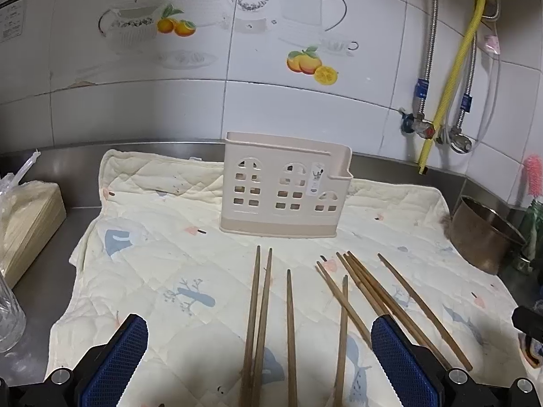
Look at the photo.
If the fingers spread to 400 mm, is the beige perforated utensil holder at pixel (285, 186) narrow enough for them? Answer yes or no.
Yes.
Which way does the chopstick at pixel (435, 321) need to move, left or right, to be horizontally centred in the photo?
Left.
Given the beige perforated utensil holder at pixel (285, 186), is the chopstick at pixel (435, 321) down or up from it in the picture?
Down.
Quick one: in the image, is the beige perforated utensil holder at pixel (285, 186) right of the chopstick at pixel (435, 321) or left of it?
Left.
